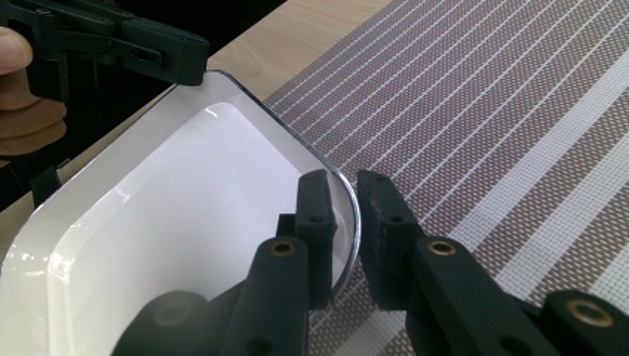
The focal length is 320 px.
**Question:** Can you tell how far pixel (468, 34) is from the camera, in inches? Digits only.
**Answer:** 7.9

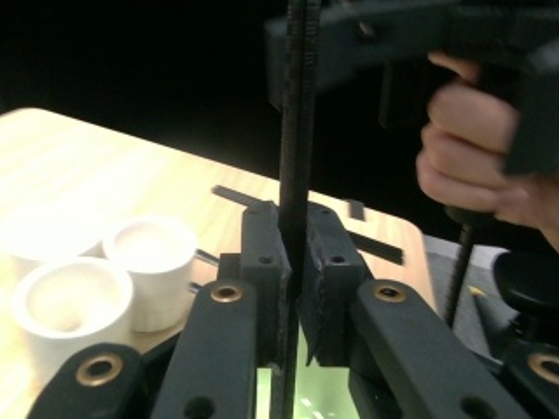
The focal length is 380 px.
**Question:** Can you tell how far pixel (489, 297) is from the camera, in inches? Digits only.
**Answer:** 62.3

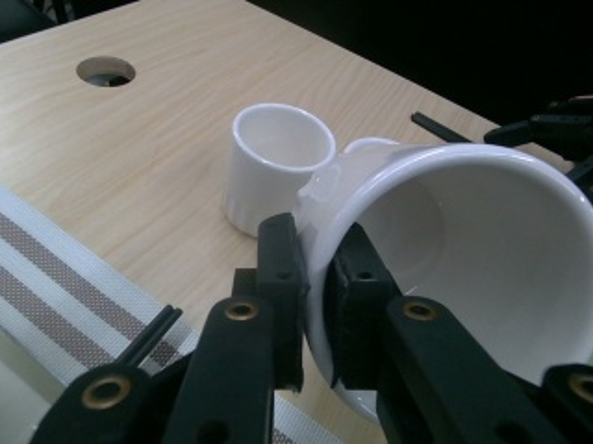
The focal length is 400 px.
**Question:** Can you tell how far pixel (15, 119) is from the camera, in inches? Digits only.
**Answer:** 11.1

